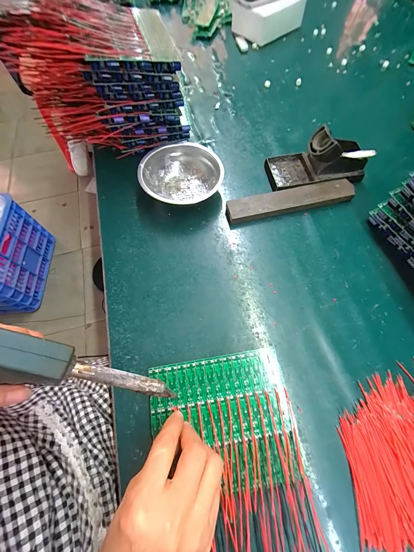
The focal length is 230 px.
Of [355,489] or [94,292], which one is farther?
[94,292]

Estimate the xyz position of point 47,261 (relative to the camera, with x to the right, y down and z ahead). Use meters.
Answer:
(-0.726, -0.067, 1.066)

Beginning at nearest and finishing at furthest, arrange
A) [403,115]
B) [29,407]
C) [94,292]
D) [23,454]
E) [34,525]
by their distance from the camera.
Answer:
[34,525], [23,454], [29,407], [403,115], [94,292]

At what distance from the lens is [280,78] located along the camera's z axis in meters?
0.506

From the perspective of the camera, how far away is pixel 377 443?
0.243 metres

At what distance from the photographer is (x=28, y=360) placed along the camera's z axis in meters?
0.169

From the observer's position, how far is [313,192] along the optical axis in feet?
1.196

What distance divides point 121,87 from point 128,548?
0.483 m

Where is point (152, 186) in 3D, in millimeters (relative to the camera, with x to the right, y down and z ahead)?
(-87, -143, 373)

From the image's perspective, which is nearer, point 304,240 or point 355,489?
point 355,489

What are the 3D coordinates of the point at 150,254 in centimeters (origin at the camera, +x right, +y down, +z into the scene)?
(-8.4, -3.2, 34.5)

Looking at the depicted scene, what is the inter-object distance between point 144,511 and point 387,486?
0.768 ft

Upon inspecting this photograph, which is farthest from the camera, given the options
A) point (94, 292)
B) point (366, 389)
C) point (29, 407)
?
point (94, 292)

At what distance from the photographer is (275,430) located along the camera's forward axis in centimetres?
24.5

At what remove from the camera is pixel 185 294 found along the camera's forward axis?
1.054ft

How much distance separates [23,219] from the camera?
36.76 inches

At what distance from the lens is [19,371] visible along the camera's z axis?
0.542 ft

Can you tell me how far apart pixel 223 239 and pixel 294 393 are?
0.731ft

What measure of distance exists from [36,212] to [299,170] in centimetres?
127.6

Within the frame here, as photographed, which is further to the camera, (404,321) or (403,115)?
(403,115)

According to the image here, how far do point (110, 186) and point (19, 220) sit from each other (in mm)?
788

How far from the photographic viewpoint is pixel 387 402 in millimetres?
263

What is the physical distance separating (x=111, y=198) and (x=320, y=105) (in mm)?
445
